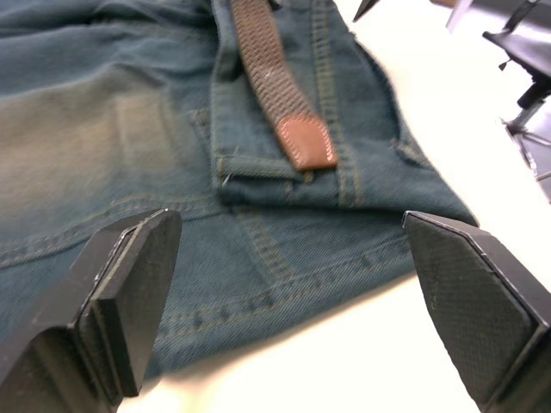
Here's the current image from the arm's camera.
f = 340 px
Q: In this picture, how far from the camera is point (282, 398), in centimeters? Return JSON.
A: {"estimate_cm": 13.8}
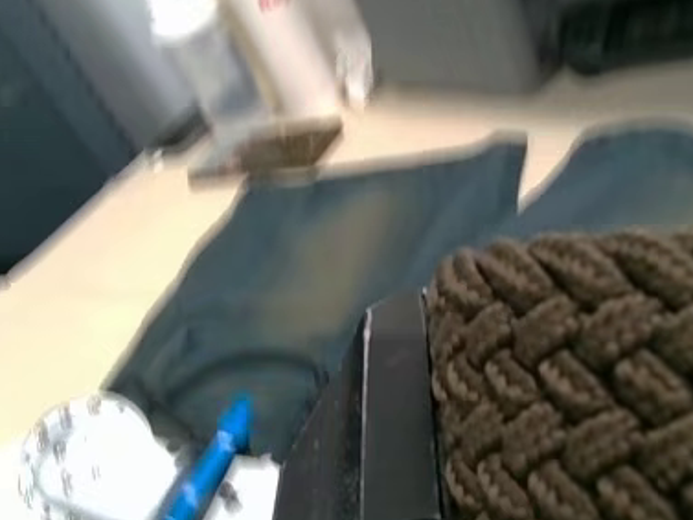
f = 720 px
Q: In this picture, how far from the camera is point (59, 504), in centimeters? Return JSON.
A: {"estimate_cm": 30.1}
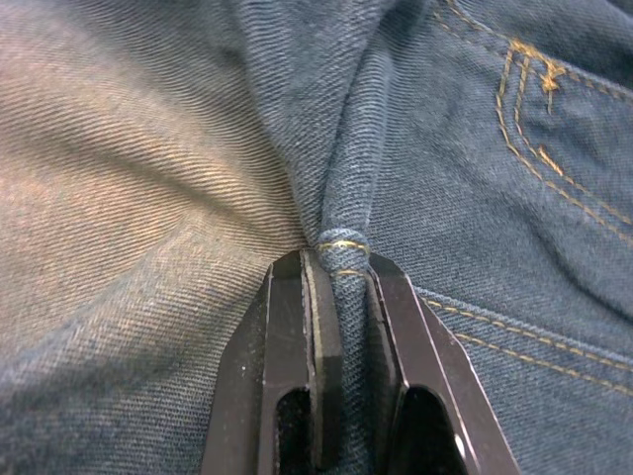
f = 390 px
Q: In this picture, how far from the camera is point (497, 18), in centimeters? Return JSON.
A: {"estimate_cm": 12.2}
